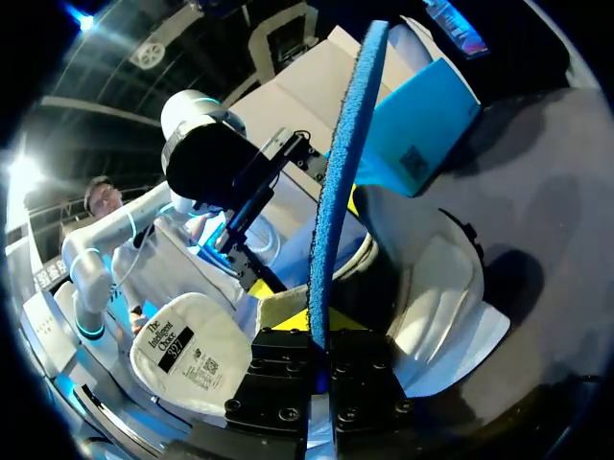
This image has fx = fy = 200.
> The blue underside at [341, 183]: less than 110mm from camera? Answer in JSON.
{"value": true}
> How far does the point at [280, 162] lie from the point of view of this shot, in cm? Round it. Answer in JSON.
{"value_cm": 16}
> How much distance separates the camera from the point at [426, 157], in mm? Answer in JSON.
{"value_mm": 277}
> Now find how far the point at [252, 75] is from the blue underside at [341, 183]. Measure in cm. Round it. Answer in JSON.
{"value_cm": 592}
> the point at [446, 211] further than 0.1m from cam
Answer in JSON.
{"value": true}
